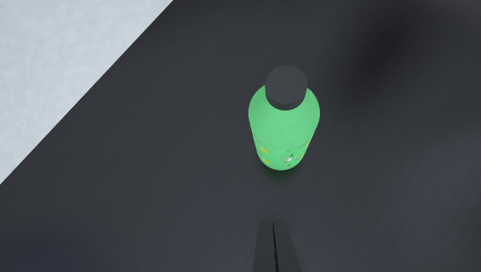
<question>lateral offset of the point at 351,9 from the gripper fingers, in centimetres?</question>
<answer>14.5cm right</answer>
<question>lateral offset of the bottle from the gripper fingers, in centimetres?</question>
<answer>2.0cm right</answer>
<question>lateral offset of the point at 43,214 from the gripper fingers, in centimetres?</question>
<answer>27.7cm left</answer>
<question>lateral offset of the point at 55,242 from the gripper fingers, in centimetres?</question>
<answer>25.2cm left</answer>
<question>How much reach is still needed along the approach axis to get level with the bottle, in centimetres?</question>
<answer>11.8cm</answer>
<question>How far forward, along the gripper's axis, is the point at 351,9 from the tips of the jaws, in centimetres?</question>
<answer>37.8cm</answer>
